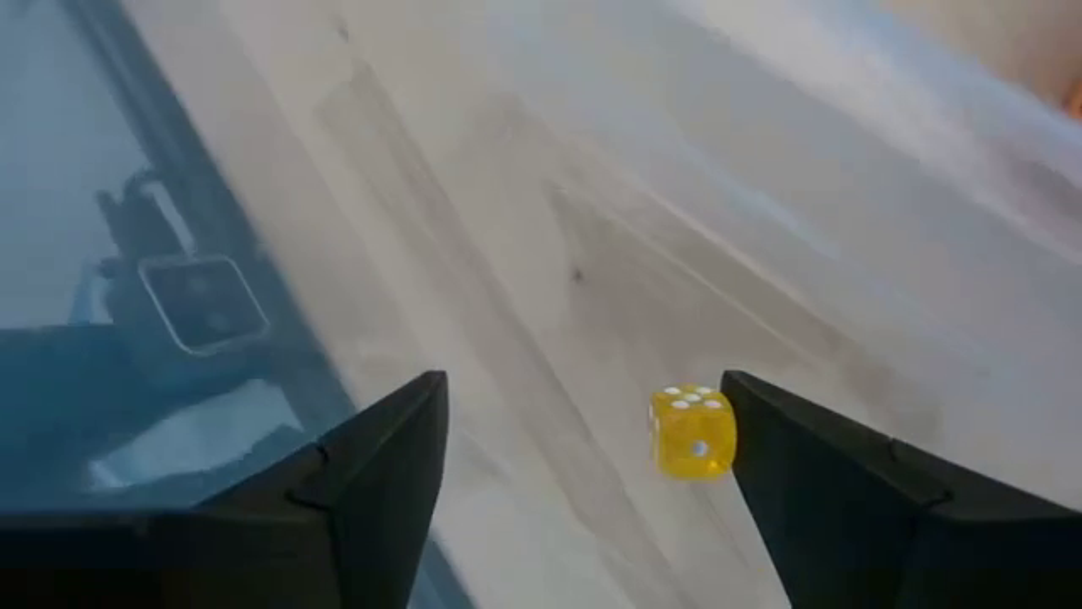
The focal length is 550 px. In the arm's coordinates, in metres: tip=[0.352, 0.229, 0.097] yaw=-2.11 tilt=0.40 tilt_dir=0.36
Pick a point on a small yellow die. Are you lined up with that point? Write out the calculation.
Small yellow die: pixel (694, 422)
Going straight down, the gripper lands at: (655, 319)
Error right in the image ≈ 0.020 m
Error up in the image ≈ -0.002 m
Image right, in the arm's axes = (cos(yaw), sin(yaw)) = (cos(-2.11), sin(-2.11)) = (-0.513, -0.858)
Image up, in the arm's axes = (-sin(yaw), cos(yaw)) = (0.858, -0.513)
Move = error right × image right + error up × image up = 0.020 × (-0.513, -0.858) + (-0.002) × (0.858, -0.513) = (-0.012, -0.016) m
New position = tip + move = (0.352, 0.229) + (-0.012, -0.016) = (0.340, 0.213) m
Distance to move = √((-0.012)² + (-0.016)²) = 0.02000 m
Lined up (within 0.02 m)? 0.02000 ≥ 0.02, so no
